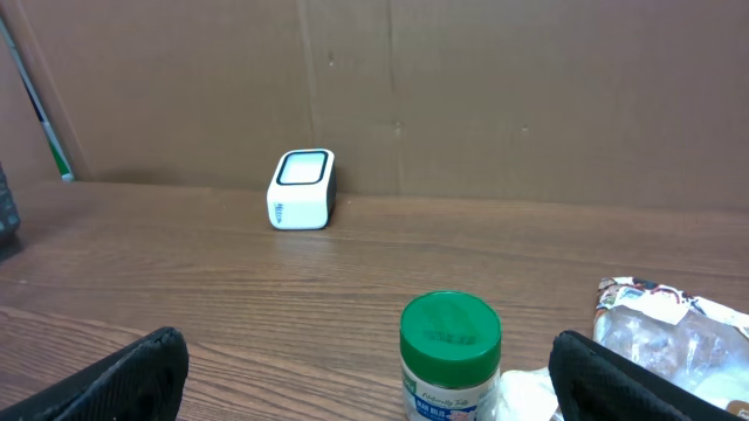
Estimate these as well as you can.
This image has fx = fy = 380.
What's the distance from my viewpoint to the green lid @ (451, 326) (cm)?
Approximately 24.1 centimetres.
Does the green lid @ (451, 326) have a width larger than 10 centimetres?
no
